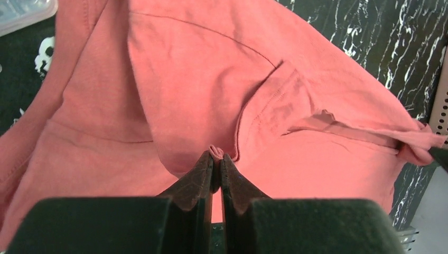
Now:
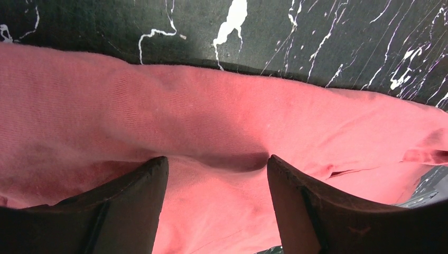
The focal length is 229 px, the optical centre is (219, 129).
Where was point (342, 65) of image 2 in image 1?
[310, 17]
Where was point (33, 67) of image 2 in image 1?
out of view
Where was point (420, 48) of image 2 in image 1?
[355, 29]
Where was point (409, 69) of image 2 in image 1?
[353, 44]
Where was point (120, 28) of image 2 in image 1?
out of view
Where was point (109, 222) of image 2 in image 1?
on the gripper
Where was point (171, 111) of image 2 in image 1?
out of view
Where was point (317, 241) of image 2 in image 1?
on the gripper
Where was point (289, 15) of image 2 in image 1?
out of view
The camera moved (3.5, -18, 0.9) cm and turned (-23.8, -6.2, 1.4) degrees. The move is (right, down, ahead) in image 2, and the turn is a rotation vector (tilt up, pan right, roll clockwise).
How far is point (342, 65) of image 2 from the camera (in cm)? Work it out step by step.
Same point in image 1: (310, 17)
Lens distortion: small
With the camera's turn undone = (310, 17) rotated by (23.8, 6.2, -1.4) degrees = (381, -163)
Disparity in y = -163 − 65 = -228 px
Pixels from centre = -163 − 129 = -292 px
Depth = (focal length × move down − pixels from centre × move ahead) / disparity = (229 × (-18) − (-292) × 0.9) / (-228) = (-4122 − (-262.8)) / (-228) = -3859.2 / (-228) = 16.9 cm
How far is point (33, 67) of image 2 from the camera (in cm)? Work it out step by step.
Same point in image 1: out of view, so can't triangulate
Estimated depth ≈ 8.4 cm
